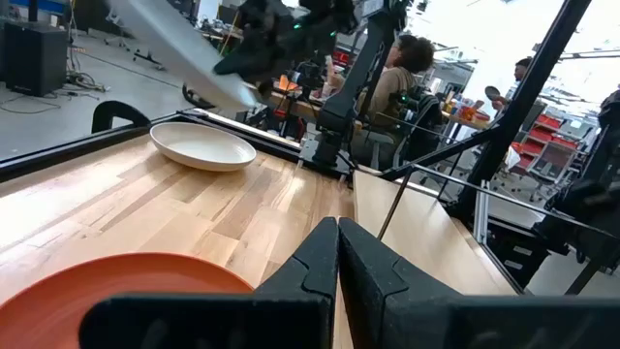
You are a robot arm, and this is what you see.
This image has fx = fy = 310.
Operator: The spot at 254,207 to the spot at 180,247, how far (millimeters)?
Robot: Roughly 155 millimetres
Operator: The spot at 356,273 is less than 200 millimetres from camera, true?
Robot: Yes
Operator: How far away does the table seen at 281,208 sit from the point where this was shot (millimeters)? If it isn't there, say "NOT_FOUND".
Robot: Roughly 526 millimetres
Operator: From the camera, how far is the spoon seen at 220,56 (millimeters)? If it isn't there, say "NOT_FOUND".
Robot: NOT_FOUND
